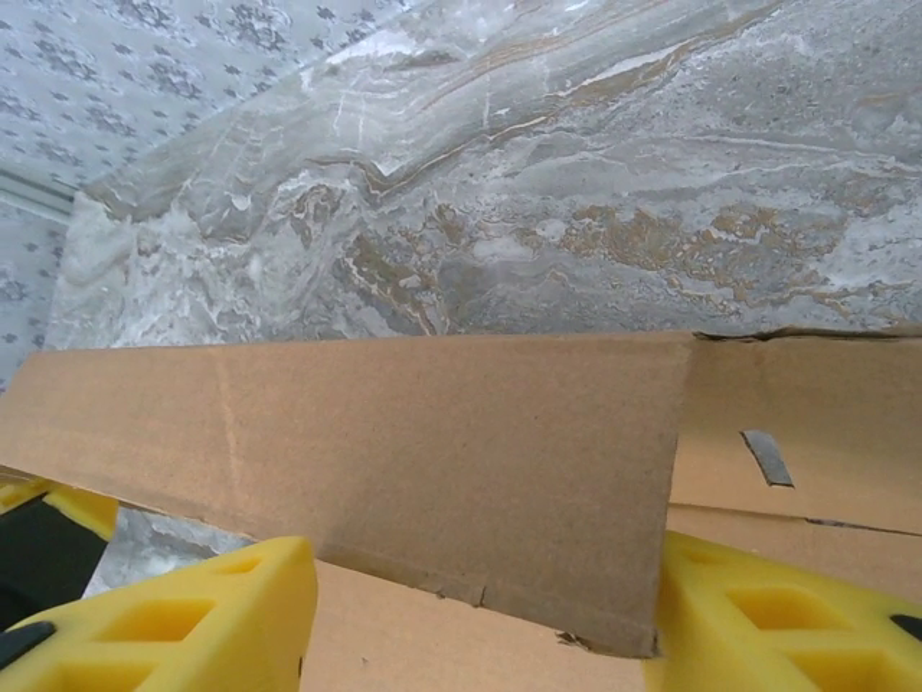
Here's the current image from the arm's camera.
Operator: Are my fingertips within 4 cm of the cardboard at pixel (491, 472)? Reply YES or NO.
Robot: YES
